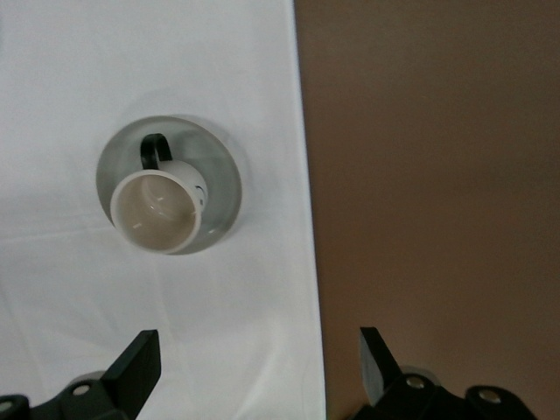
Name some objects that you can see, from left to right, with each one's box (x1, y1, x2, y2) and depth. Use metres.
- gray plate: [96, 116, 242, 254], 0.424 m
- white mug: [110, 134, 208, 254], 0.454 m

